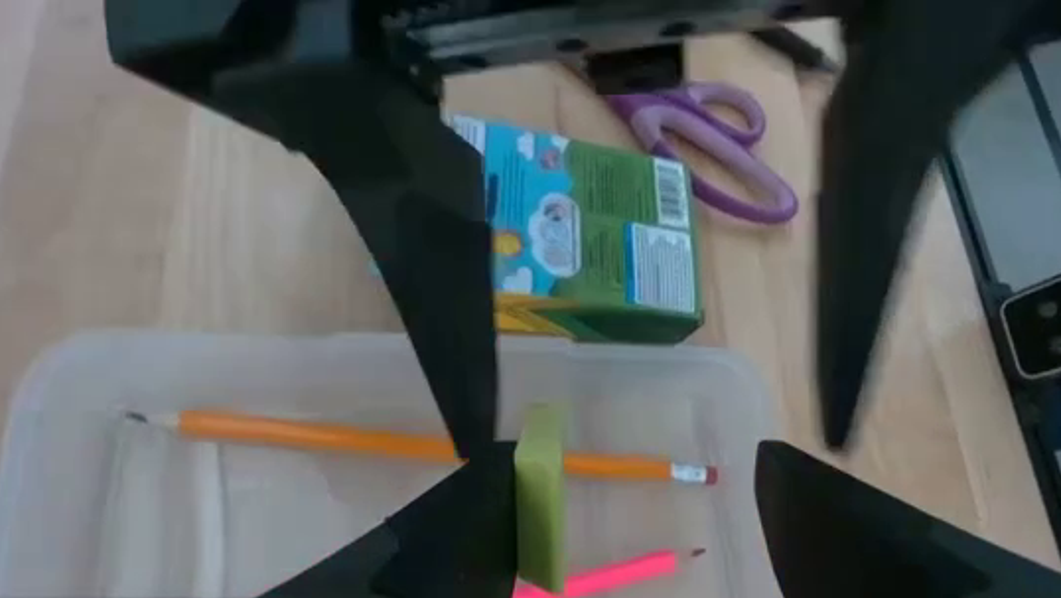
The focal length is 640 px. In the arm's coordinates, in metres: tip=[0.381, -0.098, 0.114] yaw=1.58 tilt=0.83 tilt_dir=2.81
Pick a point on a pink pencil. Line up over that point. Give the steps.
Pink pencil: pixel (610, 577)
Where the gripper would land: (497, 555)
Offset right in the picture ≈ 0.036 m
Offset up in the picture ≈ -0.006 m
Picture right, in the arm's axes = (cos(yaw), sin(yaw)) = (cos(1.58), sin(1.58)) = (-0.009, 1.000)
Picture up, in the arm's axes = (-sin(yaw), cos(yaw)) = (-1.000, -0.009)
Move = offset right × picture right + offset up × picture up = 0.036 × (-0.009, 1.000) + (-0.006) × (-1.000, -0.009) = (0.006, 0.036) m
Goal = tip + move = (0.381, -0.098) + (0.006, 0.036) = (0.387, -0.062) m
Distance to move = √(0.006² + 0.036²) = 0.036 m
Already lined up (within 0.02 m)? 0.036 ≥ 0.02, so no
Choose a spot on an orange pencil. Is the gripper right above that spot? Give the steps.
Orange pencil: pixel (403, 443)
Where the gripper would land: (497, 555)
Offset right in the picture ≈ -0.034 m
Offset up in the picture ≈ 0.033 m
Picture right, in the arm's axes = (cos(yaw), sin(yaw)) = (cos(1.58), sin(1.58)) = (-0.009, 1.000)
Picture up, in the arm's axes = (-sin(yaw), cos(yaw)) = (-1.000, -0.009)
Move = offset right × picture right + offset up × picture up = -0.034 × (-0.009, 1.000) + 0.033 × (-1.000, -0.009) = (-0.033, -0.034) m
Goal = tip + move = (0.381, -0.098) + (-0.033, -0.034) = (0.348, -0.132) m
Distance to move = √((-0.033)² + (-0.034)²) = 0.047 m
Lined up (within 0.02 m)? 0.047 ≥ 0.02, so no
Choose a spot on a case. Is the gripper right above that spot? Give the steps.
Case: pixel (68, 395)
Where the gripper would land: (497, 555)
Offset right in the picture ≈ -0.120 m
Offset up in the picture ≈ 0.032 m
Picture right, in the arm's axes = (cos(yaw), sin(yaw)) = (cos(1.58), sin(1.58)) = (-0.009, 1.000)
Picture up, in the arm's axes = (-sin(yaw), cos(yaw)) = (-1.000, -0.009)
Move = offset right × picture right + offset up × picture up = -0.120 × (-0.009, 1.000) + 0.032 × (-1.000, -0.009) = (-0.031, -0.120) m
Goal = tip + move = (0.381, -0.098) + (-0.031, -0.120) = (0.350, -0.218) m
Distance to move = √((-0.031)² + (-0.120)²) = 0.124 m
Lined up (within 0.02 m)? 0.124 ≥ 0.02, so no
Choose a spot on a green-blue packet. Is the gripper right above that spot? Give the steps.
Green-blue packet: pixel (590, 227)
Where the gripper would land: (497, 555)
Offset right in the picture ≈ 0.021 m
Offset up in the picture ≈ 0.111 m
Picture right, in the arm's axes = (cos(yaw), sin(yaw)) = (cos(1.58), sin(1.58)) = (-0.009, 1.000)
Picture up, in the arm's axes = (-sin(yaw), cos(yaw)) = (-1.000, -0.009)
Move = offset right × picture right + offset up × picture up = 0.021 × (-0.009, 1.000) + 0.111 × (-1.000, -0.009) = (-0.111, 0.020) m
Goal = tip + move = (0.381, -0.098) + (-0.111, 0.020) = (0.270, -0.078) m
Distance to move = √((-0.111)² + 0.020²) = 0.113 m
Lined up (within 0.02 m)? 0.113 ≥ 0.02, so no
